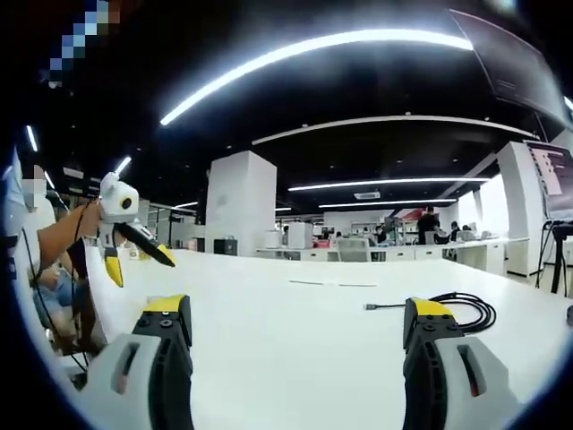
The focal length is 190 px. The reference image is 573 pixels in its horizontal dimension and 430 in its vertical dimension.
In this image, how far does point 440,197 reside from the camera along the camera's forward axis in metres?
4.96

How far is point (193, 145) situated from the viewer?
3282mm

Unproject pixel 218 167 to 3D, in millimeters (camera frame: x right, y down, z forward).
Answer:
(-1683, -1104, 3720)

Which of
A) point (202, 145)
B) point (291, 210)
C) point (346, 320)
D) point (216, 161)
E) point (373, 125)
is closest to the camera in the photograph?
point (346, 320)

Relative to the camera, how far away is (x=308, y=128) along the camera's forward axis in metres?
2.84

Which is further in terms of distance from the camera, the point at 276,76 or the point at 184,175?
the point at 184,175

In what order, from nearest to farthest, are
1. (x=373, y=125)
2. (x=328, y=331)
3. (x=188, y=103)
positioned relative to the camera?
(x=328, y=331), (x=188, y=103), (x=373, y=125)

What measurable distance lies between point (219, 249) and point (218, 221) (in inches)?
27.03

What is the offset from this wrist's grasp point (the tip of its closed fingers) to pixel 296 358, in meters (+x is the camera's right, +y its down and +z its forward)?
(-0.012, 0.115, 0.055)

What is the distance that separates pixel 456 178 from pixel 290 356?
6167mm

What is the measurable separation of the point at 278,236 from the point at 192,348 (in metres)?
2.98

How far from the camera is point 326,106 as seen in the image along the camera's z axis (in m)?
2.52

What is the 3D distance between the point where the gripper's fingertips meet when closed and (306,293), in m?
0.40

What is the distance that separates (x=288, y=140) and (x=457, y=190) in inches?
222.17

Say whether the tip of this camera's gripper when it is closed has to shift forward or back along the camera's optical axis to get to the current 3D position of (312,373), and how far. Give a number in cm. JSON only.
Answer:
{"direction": "forward", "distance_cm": 2.5}

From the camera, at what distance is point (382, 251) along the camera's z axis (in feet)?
7.62

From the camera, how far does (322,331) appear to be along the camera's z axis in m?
0.26

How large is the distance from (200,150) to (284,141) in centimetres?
183.2

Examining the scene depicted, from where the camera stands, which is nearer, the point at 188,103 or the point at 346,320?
the point at 346,320

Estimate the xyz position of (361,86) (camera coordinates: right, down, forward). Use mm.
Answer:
(889, -1830, 2042)

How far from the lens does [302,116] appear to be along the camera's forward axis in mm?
2784

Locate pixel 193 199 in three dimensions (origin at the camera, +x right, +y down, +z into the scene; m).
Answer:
(-3.343, -0.617, 5.452)

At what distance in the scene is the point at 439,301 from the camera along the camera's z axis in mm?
287

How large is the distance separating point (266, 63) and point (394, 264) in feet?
6.84

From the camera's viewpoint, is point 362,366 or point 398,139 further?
point 398,139

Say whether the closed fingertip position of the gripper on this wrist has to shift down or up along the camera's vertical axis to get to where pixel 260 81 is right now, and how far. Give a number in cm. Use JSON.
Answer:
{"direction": "up", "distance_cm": 189.0}

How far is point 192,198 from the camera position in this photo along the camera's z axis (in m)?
5.46
